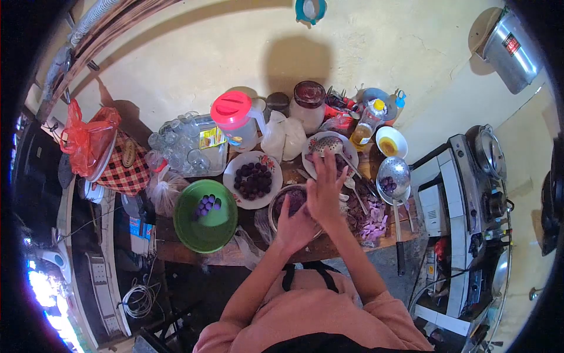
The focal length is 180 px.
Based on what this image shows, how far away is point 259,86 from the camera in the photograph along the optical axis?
59.5 cm

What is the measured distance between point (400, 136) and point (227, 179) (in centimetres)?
72.6

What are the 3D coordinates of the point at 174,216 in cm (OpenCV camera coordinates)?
(-39.5, 13.5, 52.2)

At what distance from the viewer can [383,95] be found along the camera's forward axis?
1.962 feet

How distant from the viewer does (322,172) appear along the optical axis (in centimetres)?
36.8

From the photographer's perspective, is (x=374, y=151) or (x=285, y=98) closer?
(x=285, y=98)

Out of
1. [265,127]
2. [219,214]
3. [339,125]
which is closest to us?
[265,127]

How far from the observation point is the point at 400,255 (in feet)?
1.52

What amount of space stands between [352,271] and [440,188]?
1.34 meters

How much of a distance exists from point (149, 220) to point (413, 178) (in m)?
2.00

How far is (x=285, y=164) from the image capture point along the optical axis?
0.68 metres

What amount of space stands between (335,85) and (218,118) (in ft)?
1.43

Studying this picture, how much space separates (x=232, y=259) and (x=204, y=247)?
105 mm

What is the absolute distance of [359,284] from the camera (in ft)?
1.12

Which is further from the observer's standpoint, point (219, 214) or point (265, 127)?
point (219, 214)

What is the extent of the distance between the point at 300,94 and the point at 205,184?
449 millimetres

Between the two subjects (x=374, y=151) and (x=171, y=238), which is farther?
(x=374, y=151)

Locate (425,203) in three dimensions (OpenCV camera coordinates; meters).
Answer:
(1.277, 0.239, 1.334)

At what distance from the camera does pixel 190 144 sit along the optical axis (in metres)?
0.68

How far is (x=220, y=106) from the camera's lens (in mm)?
485

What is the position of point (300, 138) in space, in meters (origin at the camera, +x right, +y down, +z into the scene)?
(0.037, -0.134, 0.609)

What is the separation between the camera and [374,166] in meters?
0.68

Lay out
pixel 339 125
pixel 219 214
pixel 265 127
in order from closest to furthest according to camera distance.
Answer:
pixel 265 127 → pixel 219 214 → pixel 339 125
